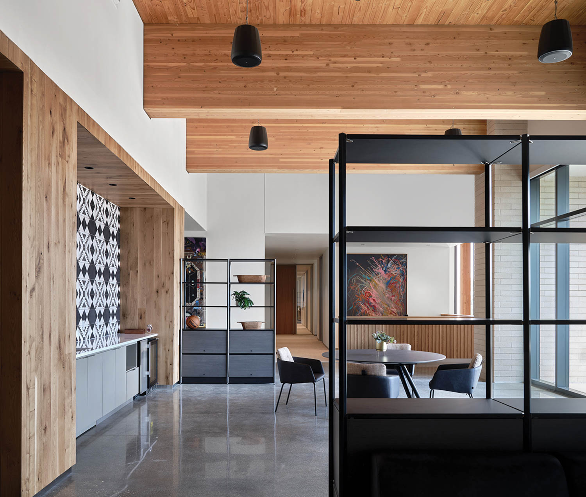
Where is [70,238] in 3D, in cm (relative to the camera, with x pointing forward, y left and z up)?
(384, 161, 8)

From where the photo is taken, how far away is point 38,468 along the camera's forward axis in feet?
10.8

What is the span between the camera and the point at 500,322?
258cm

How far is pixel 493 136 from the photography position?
104 inches

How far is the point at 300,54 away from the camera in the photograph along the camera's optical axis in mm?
5312

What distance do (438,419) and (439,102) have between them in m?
3.63

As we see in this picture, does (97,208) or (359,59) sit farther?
(97,208)

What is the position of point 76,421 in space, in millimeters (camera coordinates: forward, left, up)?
(4508, 1842, -1472)

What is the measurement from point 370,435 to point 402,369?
3.58m

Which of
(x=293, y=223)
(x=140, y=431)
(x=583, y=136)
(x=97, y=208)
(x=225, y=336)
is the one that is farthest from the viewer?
(x=293, y=223)

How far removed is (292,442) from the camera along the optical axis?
184 inches

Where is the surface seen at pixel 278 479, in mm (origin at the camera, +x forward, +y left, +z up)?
(3721, 103, -1624)

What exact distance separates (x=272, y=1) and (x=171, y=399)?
475 centimetres

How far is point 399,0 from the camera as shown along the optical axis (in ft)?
16.1

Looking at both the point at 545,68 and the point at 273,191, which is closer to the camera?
the point at 545,68

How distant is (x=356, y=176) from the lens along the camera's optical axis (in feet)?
35.7

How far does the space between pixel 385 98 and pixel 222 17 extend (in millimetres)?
1799

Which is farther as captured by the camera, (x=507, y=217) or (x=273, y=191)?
(x=273, y=191)

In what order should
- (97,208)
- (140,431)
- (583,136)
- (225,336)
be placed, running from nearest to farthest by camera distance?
(583,136) → (140,431) → (97,208) → (225,336)

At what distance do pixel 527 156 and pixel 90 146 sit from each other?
3.46 metres

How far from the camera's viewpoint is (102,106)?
4422mm

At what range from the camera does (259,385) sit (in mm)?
7797

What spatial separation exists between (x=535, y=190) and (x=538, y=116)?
8.68ft
